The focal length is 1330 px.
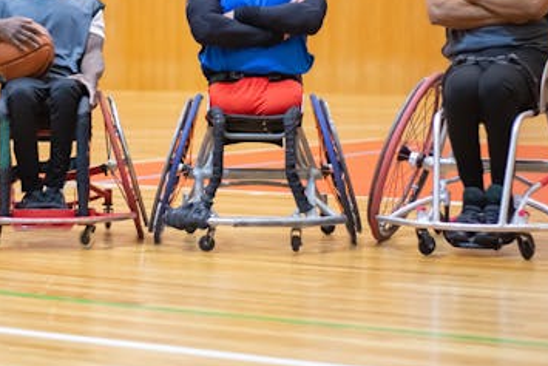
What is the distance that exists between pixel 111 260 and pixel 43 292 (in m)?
0.58

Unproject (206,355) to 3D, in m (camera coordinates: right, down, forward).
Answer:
(-0.14, 0.35, 2.72)

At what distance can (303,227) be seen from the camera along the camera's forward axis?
4.55m

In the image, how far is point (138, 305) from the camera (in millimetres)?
3271

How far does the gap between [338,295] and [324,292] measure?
59 mm

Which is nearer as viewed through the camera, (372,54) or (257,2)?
(257,2)

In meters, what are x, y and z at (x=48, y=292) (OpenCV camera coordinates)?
(-0.58, 0.28, 3.44)

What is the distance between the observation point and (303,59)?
434 centimetres

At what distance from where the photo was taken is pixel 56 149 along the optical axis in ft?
13.9

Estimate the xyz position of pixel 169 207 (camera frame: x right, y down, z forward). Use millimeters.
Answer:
(-340, 80, 4310)

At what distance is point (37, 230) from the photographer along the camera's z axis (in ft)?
15.5

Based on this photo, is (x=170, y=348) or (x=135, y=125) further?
(x=135, y=125)

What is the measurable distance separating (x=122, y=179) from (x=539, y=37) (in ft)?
4.49

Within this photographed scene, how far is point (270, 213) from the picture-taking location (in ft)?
16.7

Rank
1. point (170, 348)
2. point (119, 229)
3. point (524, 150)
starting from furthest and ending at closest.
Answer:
point (524, 150) → point (119, 229) → point (170, 348)

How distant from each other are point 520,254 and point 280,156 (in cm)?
346

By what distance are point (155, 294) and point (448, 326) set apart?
800 millimetres

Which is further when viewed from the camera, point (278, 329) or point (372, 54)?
point (372, 54)

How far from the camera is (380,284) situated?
3.59 m

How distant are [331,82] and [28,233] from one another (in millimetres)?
9099

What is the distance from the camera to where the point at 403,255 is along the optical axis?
13.5 feet

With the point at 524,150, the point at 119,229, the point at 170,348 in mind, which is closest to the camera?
the point at 170,348

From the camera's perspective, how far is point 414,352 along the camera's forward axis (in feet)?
9.06
